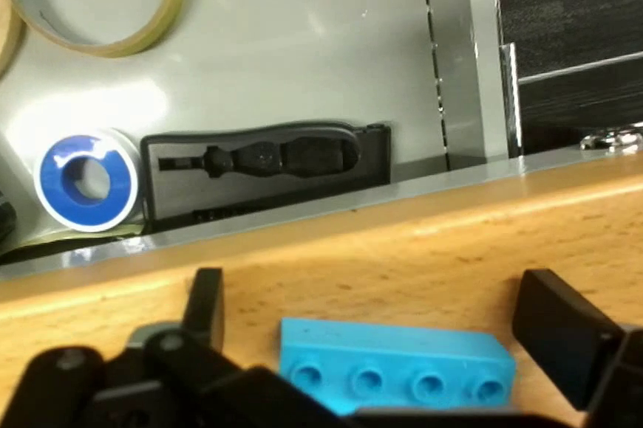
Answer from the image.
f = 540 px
(1) the blue-and-white tape roll near (89, 215) how wide
In centimetres, please. Digits only.
Solution: 5.5
(2) Give me the depth of the blue brick. In centimetres, please. Digits only.
Solution: 14.4
(3) Please give distance of the blue-and-white tape roll near (89, 215) from the blue brick near (362, 364). In centimetres, please. Digits only.
Solution: 20.6
